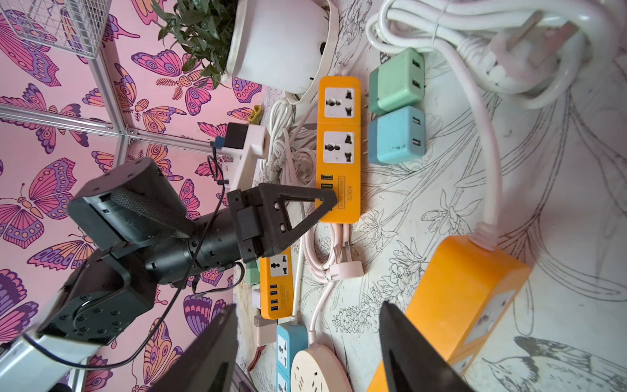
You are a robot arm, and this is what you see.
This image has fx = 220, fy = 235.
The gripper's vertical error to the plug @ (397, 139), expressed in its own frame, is 0.040 meters up.
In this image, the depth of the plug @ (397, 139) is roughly 0.193 meters.
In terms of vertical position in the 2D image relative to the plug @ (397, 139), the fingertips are further down.
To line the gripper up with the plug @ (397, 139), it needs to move 0.077 meters to the right.
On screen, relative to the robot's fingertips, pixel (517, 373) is lower.
